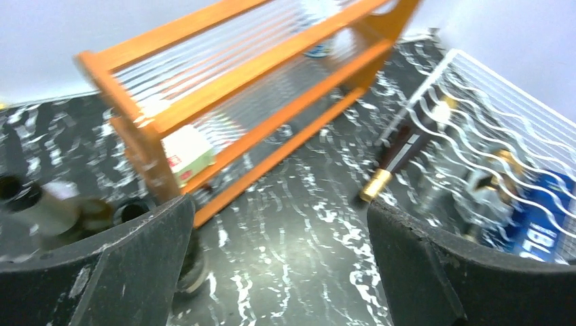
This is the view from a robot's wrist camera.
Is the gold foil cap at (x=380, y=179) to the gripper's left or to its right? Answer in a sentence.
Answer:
To grasp the gold foil cap at (x=380, y=179), the jaws have to slide right.
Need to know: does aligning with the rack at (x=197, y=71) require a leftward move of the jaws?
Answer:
yes
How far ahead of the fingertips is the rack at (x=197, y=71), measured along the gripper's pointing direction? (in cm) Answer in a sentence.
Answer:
Along the tool axis, the rack at (x=197, y=71) sits beyond the tool tip by 16.5 centimeters.
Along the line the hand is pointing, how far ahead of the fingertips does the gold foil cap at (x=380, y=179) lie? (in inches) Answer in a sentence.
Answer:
Ignoring sideways offset, the gold foil cap at (x=380, y=179) is ahead of the fingertips along the gripper's axis by 9.5 inches.
